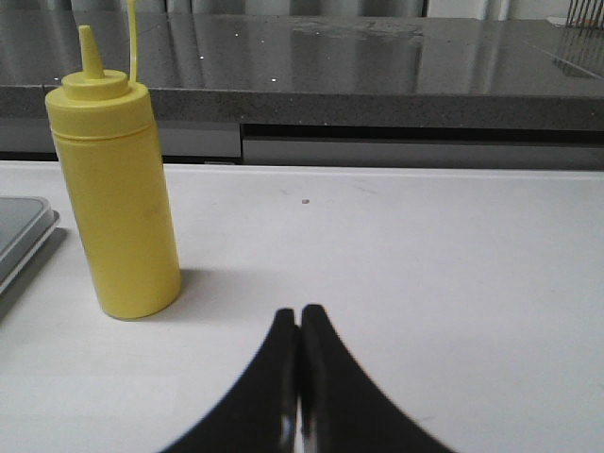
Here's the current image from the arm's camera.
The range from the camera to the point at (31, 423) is 27.2 cm.
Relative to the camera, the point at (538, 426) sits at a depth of 27.3 cm.
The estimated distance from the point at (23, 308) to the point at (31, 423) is 11.1 cm.
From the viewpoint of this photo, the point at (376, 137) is 58.6 cm away.
